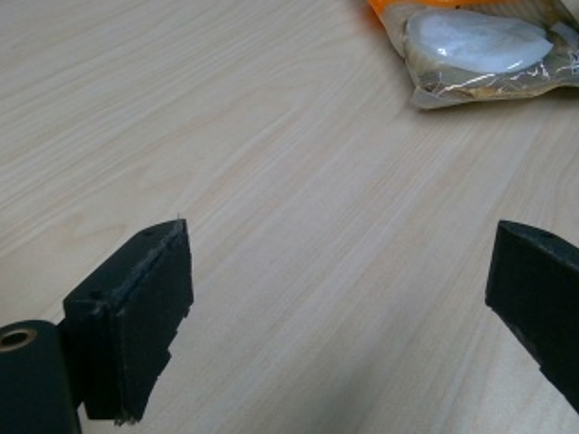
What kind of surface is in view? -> It is a light surface with a wood-grain pattern.
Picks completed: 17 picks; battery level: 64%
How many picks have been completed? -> 17 picks have been completed.
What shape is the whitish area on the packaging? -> Roughly oval
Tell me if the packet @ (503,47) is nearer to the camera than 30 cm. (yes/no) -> Yes.
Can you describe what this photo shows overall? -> Two black gripper fingers reach in from the left and right over a mostly empty, pale wood-grain surface. At the top right, partly out of frame, is a shiny, see-through plastic packet with an orange part and a whitish oval area.
